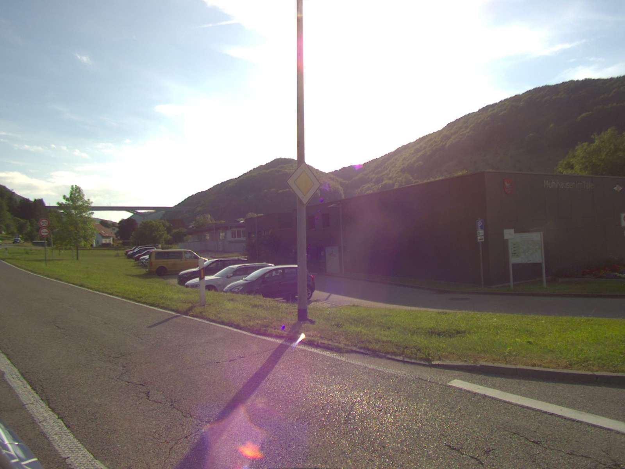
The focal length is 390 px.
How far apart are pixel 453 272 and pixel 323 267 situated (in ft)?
47.2

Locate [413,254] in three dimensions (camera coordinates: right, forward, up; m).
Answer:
(6.23, 24.26, -1.19)

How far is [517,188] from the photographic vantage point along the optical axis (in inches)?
820

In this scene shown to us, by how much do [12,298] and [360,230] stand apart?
22.0 m

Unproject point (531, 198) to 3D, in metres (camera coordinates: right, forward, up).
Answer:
(11.80, 21.22, 1.90)

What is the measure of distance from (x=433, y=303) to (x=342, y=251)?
39.8 feet

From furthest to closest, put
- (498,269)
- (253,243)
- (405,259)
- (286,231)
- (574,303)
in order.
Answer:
1. (253,243)
2. (286,231)
3. (405,259)
4. (498,269)
5. (574,303)

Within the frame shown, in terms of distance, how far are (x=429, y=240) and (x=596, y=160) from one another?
1678 inches

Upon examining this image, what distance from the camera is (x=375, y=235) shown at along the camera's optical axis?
27.1 metres

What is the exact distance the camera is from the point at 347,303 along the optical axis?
1565 centimetres

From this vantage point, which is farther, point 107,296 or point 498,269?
point 498,269

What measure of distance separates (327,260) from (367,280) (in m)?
8.08

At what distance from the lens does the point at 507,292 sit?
1601 centimetres

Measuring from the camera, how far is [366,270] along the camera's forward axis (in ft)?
93.5

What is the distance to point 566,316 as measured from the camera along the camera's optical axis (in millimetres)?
9882

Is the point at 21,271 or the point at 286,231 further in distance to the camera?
the point at 286,231

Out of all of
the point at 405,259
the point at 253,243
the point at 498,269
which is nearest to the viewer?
the point at 498,269

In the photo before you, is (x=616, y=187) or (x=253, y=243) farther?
(x=253, y=243)

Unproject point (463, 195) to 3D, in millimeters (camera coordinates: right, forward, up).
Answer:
(8012, 20719, 2018)

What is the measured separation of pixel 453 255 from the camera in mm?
21399

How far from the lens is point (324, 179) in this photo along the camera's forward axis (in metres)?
7.25

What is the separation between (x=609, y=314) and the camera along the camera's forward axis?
393 inches

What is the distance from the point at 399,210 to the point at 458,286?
658 cm
